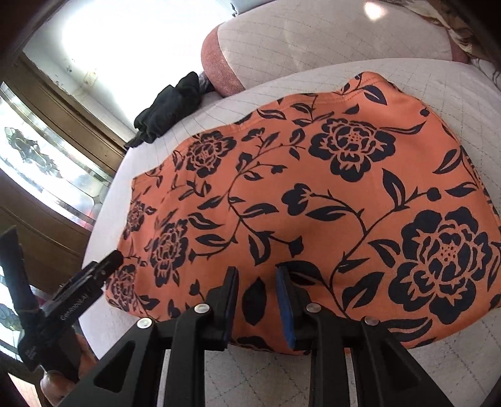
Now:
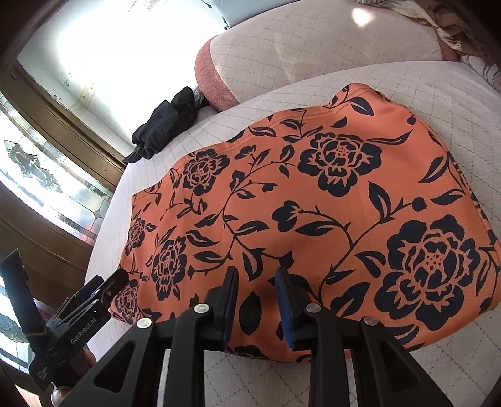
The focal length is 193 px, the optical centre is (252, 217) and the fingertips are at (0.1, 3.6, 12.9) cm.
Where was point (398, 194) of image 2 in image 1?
[412, 183]
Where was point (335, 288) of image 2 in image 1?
[347, 277]
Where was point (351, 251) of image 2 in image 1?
[365, 238]
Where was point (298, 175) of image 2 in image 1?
[309, 158]
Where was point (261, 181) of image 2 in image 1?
[270, 163]
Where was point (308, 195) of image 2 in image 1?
[320, 179]
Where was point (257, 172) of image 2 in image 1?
[266, 154]
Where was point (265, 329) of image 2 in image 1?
[270, 319]
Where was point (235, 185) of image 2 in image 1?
[242, 167]
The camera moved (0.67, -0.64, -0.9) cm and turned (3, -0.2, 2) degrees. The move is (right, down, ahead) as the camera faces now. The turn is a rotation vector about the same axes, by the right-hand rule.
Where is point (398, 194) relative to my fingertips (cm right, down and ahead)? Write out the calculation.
Same point in image 1: (412, 183)
Lens distortion: too large to triangulate
Depth by eye ≈ 11.1 cm
Right of the camera ≈ 10.7 cm
Down from the camera ≈ -1.7 cm
From the fingertips = (right, down, depth) − fingertips = (10.7, -1.7, 11.1) − (0.1, 3.6, 12.9) = (10.6, -5.3, -1.8) cm
Between the fingers? no
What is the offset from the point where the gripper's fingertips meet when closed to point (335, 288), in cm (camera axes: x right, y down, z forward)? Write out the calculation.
Same point in image 1: (347, 277)
Lens distortion: too large to triangulate
Depth by eye ≈ 11.0 cm
Right of the camera ≈ 5.3 cm
Down from the camera ≈ 4.6 cm
From the fingertips = (right, down, depth) − fingertips = (5.3, 4.6, 11.0) − (0.1, 3.6, 12.9) = (5.2, 1.0, -1.9) cm
Between the fingers? no
